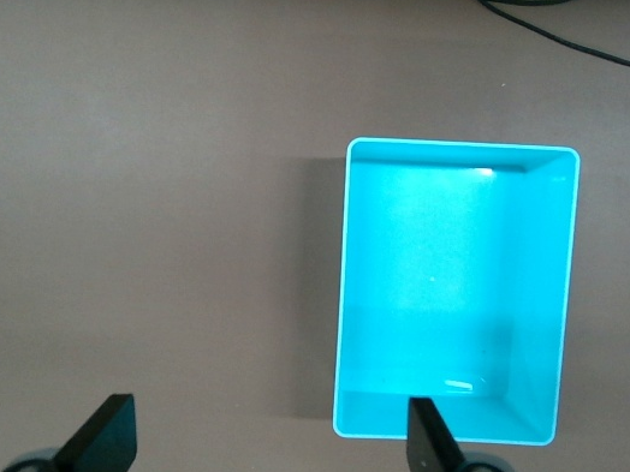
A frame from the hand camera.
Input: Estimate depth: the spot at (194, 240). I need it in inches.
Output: Approx. 23.1 in.
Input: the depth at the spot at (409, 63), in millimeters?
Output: Approx. 571 mm.
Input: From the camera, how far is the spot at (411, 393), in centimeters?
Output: Approx. 59.9 cm.
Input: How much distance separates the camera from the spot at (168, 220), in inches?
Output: Approx. 23.0 in.
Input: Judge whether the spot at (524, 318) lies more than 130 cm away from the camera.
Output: No.
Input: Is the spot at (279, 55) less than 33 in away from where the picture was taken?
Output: Yes.
